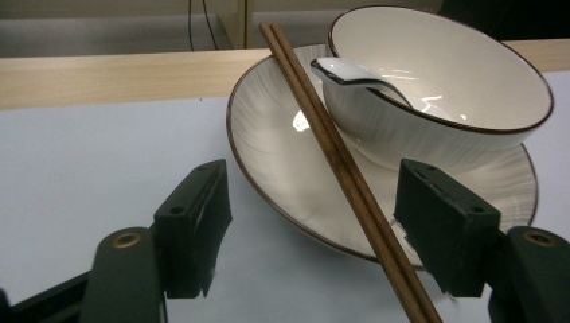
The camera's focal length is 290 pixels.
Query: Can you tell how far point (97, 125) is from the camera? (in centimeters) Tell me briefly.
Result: The camera is 18.8 centimetres from point (97, 125).
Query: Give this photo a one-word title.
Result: Tableware
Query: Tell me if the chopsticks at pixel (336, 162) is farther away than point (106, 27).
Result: No
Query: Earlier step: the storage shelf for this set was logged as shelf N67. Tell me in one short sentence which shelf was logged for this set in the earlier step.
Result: The shelf logged for this set was N67.
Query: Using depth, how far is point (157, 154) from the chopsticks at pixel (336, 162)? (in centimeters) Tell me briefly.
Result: approx 11.0 centimetres
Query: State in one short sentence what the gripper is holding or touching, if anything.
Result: The gripper's jaws are open and don't appear to be holding anything.
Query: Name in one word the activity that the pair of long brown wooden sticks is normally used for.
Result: Eating
